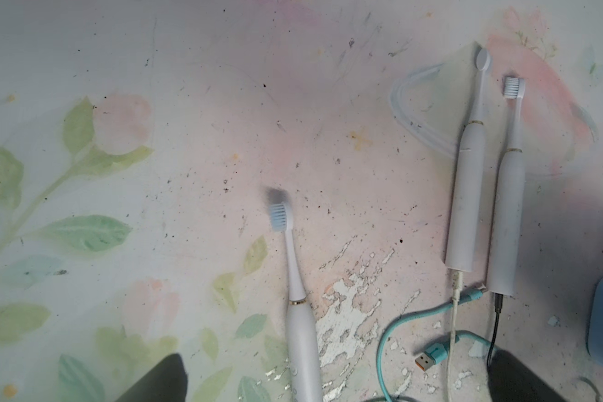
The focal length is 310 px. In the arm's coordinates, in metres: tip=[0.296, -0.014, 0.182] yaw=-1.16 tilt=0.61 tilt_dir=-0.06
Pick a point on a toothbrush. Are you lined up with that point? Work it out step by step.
Toothbrush: pixel (510, 180)
Going straight down, the gripper lands at: (274, 260)
Gap right in the picture ≈ 0.232 m
Gap up in the picture ≈ 0.067 m
Picture right, in the arm's axes = (cos(yaw), sin(yaw)) = (cos(-1.16), sin(-1.16)) = (0.399, -0.917)
Picture up, in the arm's axes = (-sin(yaw), cos(yaw)) = (0.917, 0.399)
Move = gap right * picture right + gap up * picture up = 0.232 * (0.399, -0.917) + 0.067 * (0.917, 0.399) = (0.154, -0.186) m
Goal = tip + move = (0.296, -0.014) + (0.154, -0.186) = (0.450, -0.200) m
Length of the move = sqrt(0.154^2 + (-0.186)^2) = 0.241 m
Lined up (within 0.02 m)? 0.241 >= 0.02, so no
